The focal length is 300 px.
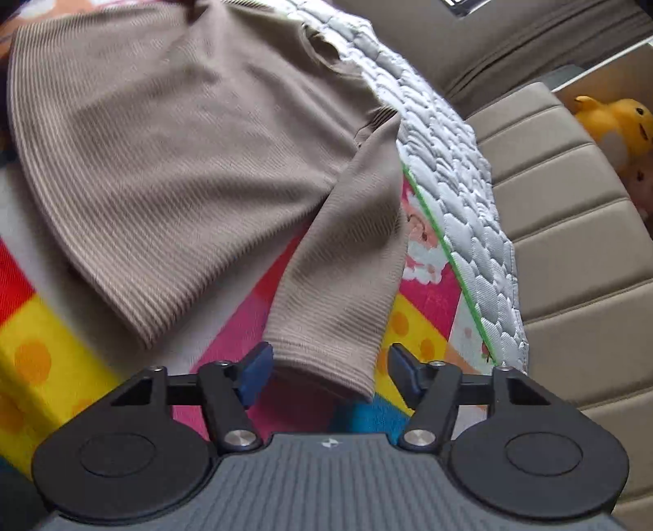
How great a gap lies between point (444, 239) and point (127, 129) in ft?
1.258

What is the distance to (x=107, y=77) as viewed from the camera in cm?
15.3

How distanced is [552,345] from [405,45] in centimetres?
157.5

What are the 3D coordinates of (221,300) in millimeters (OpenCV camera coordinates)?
(-66, 14, 177)

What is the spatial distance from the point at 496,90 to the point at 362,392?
180.5cm

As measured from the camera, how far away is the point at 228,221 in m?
0.180

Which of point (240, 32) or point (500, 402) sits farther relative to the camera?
point (240, 32)

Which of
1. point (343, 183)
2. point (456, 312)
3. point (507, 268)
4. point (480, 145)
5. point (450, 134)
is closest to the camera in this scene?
point (343, 183)

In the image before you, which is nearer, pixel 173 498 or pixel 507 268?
pixel 173 498

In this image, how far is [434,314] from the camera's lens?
0.302 meters

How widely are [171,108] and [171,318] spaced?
0.146m

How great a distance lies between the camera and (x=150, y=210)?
14.4cm

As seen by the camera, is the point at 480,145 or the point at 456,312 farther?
the point at 480,145

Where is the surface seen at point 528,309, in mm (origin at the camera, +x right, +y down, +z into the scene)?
(386, 62, 500)

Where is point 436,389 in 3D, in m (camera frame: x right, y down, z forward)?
(0.029, 0.030, 0.075)

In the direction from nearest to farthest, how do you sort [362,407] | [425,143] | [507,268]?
[362,407] → [425,143] → [507,268]

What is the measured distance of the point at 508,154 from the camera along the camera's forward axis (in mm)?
668

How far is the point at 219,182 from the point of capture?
0.580 ft

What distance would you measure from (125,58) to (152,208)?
0.173m

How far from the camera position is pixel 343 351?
169 millimetres

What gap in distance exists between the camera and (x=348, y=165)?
26.3 centimetres

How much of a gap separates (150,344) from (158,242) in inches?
2.15

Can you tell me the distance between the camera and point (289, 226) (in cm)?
21.9
